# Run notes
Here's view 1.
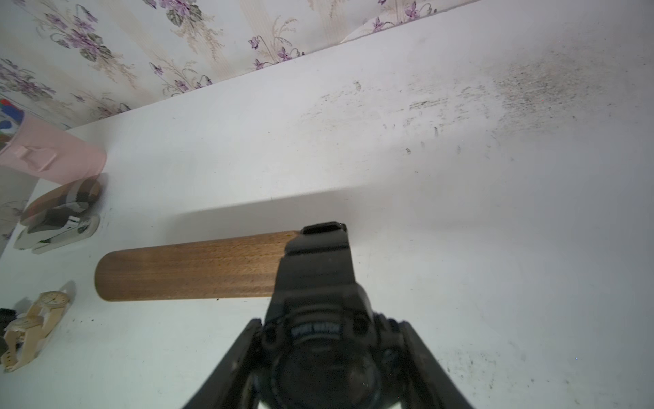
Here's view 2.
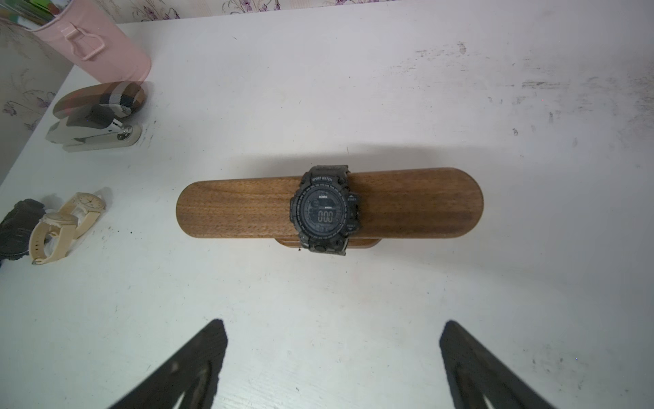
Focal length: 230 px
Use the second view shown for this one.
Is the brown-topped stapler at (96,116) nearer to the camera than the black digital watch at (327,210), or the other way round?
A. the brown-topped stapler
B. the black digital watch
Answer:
B
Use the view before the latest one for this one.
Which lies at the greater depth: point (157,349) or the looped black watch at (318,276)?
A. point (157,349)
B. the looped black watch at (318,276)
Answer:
A
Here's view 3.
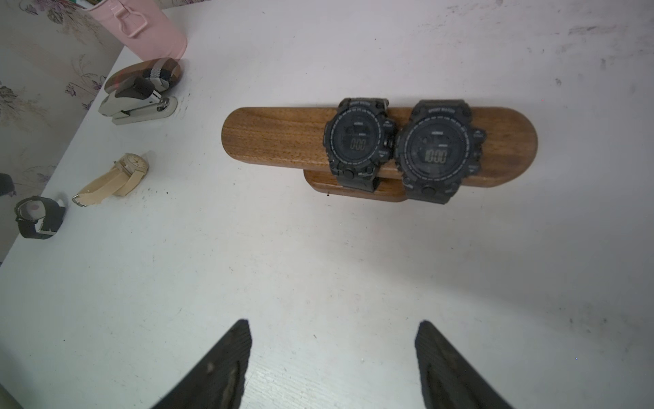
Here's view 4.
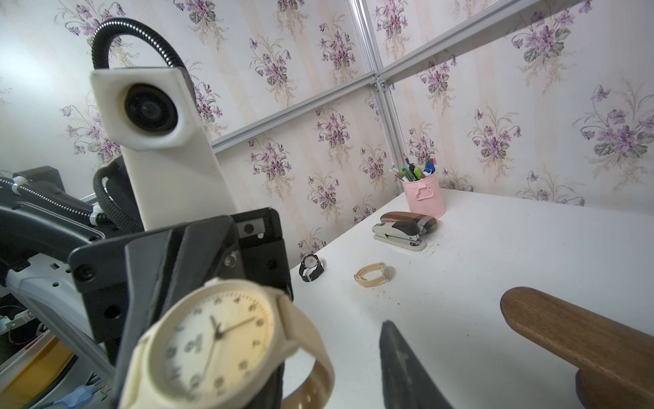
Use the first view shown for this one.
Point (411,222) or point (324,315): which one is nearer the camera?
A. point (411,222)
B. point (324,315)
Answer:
B
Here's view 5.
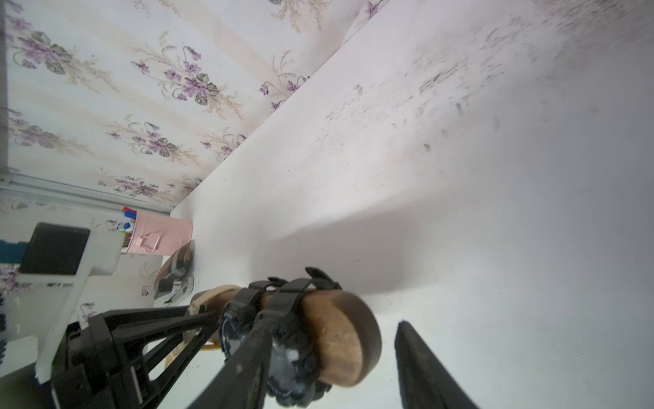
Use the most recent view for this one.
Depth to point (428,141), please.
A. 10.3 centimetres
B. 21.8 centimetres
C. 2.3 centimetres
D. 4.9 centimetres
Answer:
B
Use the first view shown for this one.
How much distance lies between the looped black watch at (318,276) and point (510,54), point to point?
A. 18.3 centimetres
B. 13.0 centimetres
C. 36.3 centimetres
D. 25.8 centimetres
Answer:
C
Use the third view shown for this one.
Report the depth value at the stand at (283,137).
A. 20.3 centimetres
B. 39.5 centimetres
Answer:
A
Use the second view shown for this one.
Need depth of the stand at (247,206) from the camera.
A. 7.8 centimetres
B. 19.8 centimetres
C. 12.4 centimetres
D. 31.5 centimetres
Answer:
B
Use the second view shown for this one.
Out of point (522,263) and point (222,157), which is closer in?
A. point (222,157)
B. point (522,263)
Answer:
B
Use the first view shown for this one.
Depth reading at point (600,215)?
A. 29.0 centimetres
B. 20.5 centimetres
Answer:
B
